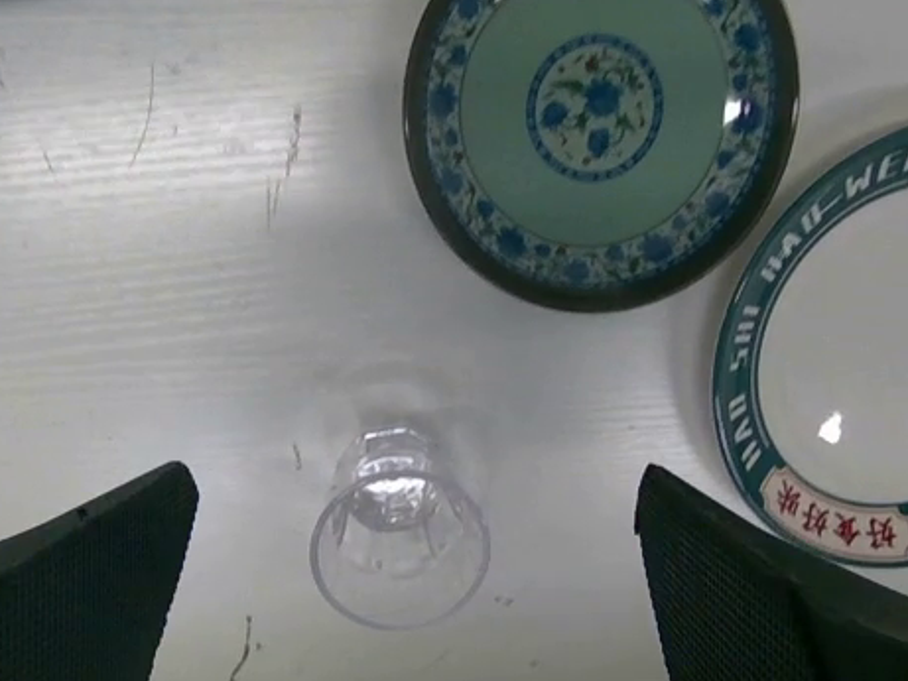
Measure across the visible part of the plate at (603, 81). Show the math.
Physical span ≈ 14.7 cm
Edge pixels: (406, 110), (794, 110)
Span in the image = 794 − 406 = 388 px
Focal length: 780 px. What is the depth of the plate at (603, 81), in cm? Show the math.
Depth = focal length × physical span / span in the image = 780 × 14.7 / 388 = 29.6 cm
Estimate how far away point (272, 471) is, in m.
0.33
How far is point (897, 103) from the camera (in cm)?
30.9
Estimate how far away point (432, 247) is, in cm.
30.8
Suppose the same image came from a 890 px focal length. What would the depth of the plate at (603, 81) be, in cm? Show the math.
Depth = focal length × physical span / span in the image = 890 × 14.7 / 388 = 33.7 cm
